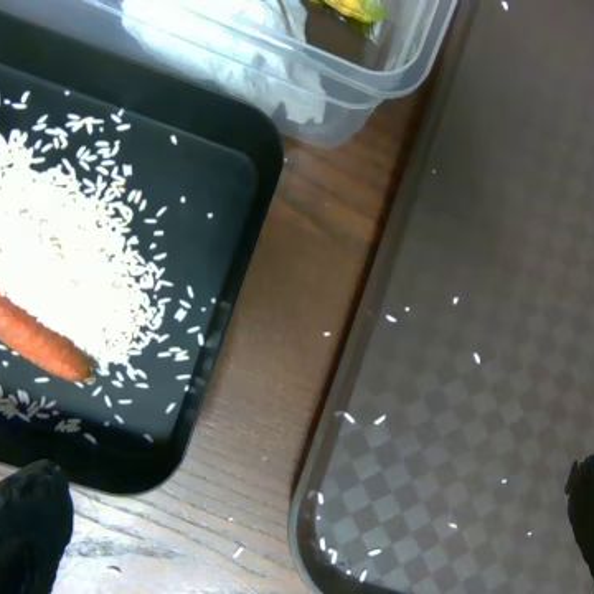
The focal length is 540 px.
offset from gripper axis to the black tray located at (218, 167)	2.0 inches to the left and 0.3 inches up
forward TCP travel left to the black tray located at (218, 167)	8.6 inches
